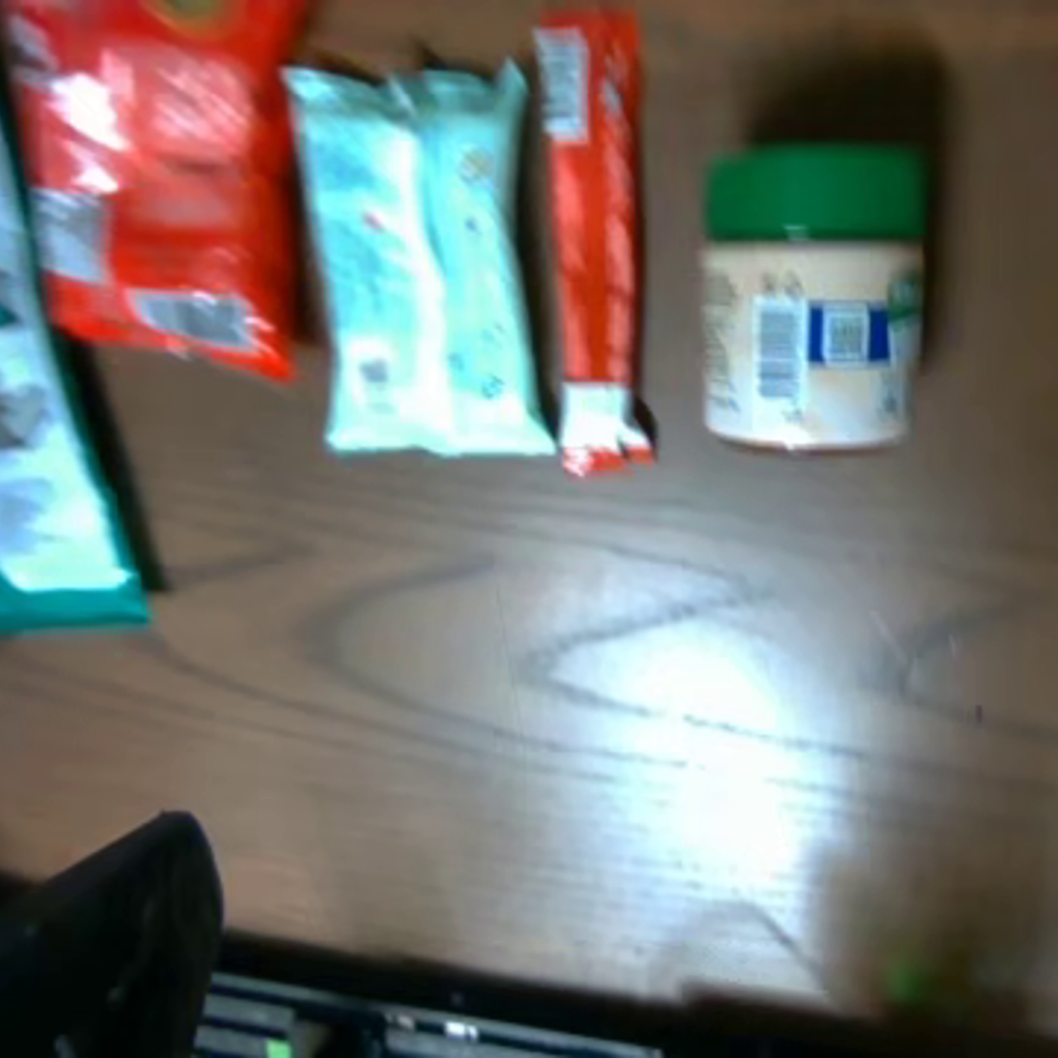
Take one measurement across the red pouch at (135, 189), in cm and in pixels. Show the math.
True size ≈ 8.9 cm
Opposite edges: (33, 189), (283, 189)
Apparent size = 283 - 33 = 250 px
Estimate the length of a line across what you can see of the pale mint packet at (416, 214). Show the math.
True size ≈ 12.7 cm
Opposite edges: (406, 78), (434, 450)
Apparent size = sqrt((434 - 406)^2 + (450 - 78)^2) = 373 px
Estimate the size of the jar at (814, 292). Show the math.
True size ≈ 8.2 cm
Opposite edges: (814, 145), (814, 451)
Apparent size = 451 - 145 = 306 px
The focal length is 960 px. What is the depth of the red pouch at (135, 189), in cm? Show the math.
Distance from the camera = focal length * true size / apparent size = 960 * 8.9 / 250 = 34.2 cm
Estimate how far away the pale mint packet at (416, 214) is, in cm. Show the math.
Distance from the camera = focal length * true size / apparent size = 960 * 12.7 / 373 = 32.7 cm
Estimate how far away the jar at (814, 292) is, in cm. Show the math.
Distance from the camera = focal length * true size / apparent size = 960 * 8.2 / 306 = 25.7 cm
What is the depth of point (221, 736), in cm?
42.8
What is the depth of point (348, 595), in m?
0.395
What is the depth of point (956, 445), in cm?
33.0
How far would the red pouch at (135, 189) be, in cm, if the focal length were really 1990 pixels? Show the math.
Distance from the camera = focal length * true size / apparent size = 1990 * 8.9 / 250 = 70.8 cm
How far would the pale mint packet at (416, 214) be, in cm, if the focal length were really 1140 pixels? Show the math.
Distance from the camera = focal length * true size / apparent size = 1140 * 12.7 / 373 = 38.8 cm
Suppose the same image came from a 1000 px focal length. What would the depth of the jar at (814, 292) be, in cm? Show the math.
Distance from the camera = focal length * true size / apparent size = 1000 * 8.2 / 306 = 26.8 cm
